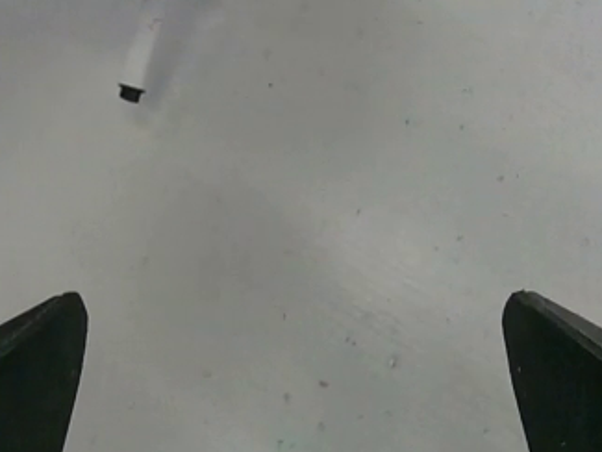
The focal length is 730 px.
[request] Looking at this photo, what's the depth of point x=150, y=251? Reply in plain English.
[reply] The z-distance from the camera to point x=150, y=251 is 33.7cm.
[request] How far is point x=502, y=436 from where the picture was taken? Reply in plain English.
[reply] The camera is separated from point x=502, y=436 by 26.9cm.
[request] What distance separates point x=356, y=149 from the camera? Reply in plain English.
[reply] The camera sees point x=356, y=149 at a depth of 32.6cm.
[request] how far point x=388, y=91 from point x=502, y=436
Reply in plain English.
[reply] Straight-line distance, point x=388, y=91 to point x=502, y=436: 15.6cm.
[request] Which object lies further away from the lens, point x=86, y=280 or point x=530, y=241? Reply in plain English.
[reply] For point x=86, y=280 versus point x=530, y=241, the deeper object is point x=86, y=280.
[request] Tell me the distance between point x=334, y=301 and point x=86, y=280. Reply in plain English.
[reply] The real-world distance between point x=334, y=301 and point x=86, y=280 is approximately 12.0cm.
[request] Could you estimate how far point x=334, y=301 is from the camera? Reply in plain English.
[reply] Point x=334, y=301 sits 30.4cm from the camera.
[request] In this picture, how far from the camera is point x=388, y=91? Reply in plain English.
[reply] The distance between the lens and point x=388, y=91 is 33.2cm.
